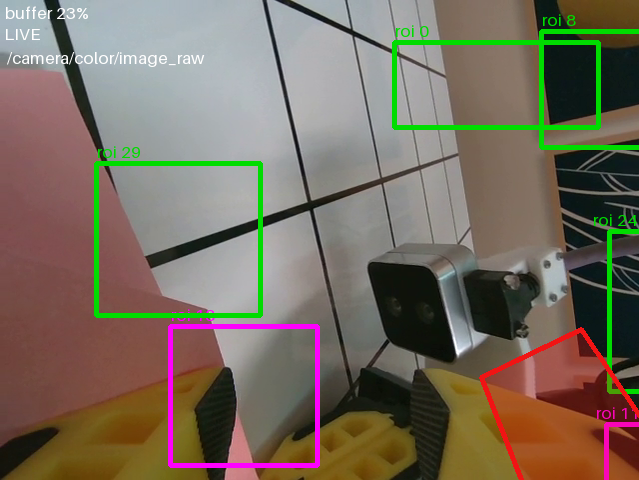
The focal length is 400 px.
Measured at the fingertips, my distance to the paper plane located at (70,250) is 63 millimetres.
